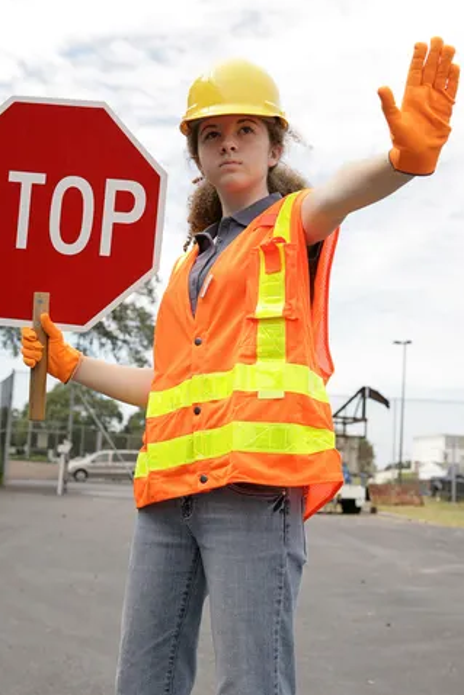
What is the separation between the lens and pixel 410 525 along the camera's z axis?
20737 mm

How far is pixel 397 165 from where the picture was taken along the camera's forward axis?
2.34 meters

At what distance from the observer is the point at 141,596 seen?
2.69m

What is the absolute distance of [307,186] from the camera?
3.03 metres

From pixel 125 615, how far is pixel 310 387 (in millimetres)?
733

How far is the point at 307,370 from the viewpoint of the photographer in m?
2.56

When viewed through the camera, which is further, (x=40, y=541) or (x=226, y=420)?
(x=40, y=541)

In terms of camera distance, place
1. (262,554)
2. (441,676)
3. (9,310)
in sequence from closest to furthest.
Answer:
(262,554)
(9,310)
(441,676)

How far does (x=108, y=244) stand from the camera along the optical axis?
4.17m

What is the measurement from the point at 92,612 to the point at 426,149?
554 cm

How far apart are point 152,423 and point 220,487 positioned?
0.30 meters

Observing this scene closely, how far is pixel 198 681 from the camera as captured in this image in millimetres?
5292

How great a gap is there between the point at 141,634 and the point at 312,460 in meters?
0.60

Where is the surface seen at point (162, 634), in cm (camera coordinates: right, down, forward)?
(-17, 68, 268)

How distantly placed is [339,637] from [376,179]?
4887 millimetres

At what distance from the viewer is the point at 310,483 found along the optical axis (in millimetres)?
2520

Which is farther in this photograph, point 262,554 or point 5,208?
point 5,208

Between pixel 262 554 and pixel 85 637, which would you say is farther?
pixel 85 637

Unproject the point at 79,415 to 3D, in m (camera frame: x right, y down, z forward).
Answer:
(-5.86, 2.60, 43.04)

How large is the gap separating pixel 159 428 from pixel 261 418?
0.33m

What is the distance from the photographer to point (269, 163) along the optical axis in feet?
9.54

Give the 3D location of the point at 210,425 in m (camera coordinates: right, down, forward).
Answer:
(-0.05, 0.18, 2.61)

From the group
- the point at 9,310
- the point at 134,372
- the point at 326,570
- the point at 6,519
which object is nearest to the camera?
the point at 134,372
